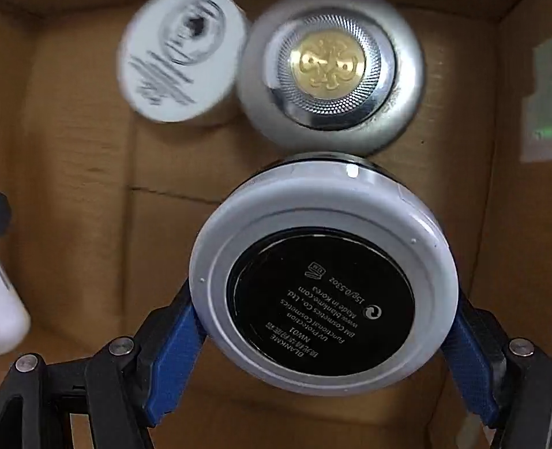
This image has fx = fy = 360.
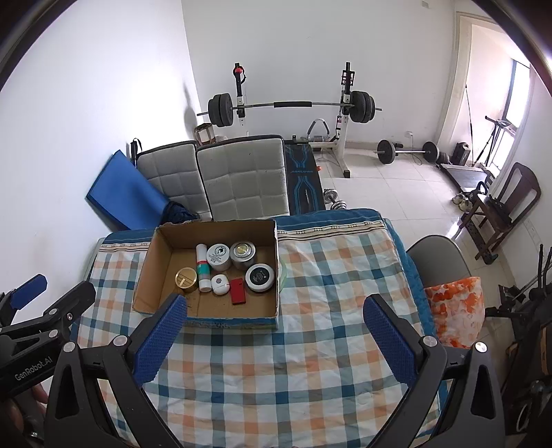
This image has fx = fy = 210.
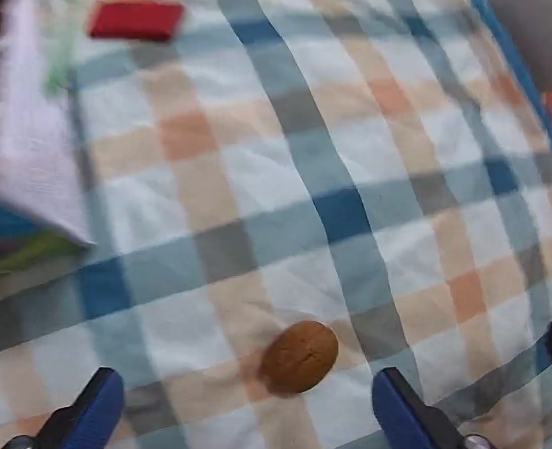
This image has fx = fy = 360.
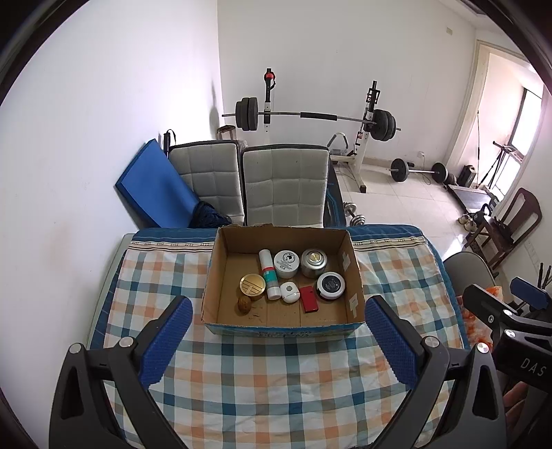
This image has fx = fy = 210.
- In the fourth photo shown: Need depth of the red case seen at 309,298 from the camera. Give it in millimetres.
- about 507 mm
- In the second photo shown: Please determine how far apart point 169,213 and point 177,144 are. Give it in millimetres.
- about 369 mm
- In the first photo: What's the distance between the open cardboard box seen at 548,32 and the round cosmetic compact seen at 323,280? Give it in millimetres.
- about 130 mm
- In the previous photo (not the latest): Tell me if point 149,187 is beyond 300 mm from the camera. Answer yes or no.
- no
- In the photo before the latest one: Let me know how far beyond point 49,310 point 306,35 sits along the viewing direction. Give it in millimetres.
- about 70 mm
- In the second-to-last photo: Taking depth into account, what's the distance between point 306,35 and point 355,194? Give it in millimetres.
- about 123 mm
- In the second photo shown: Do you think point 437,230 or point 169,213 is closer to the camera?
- point 169,213
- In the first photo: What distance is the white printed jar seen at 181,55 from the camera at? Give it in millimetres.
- about 147 mm
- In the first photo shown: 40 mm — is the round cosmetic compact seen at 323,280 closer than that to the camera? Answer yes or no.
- no
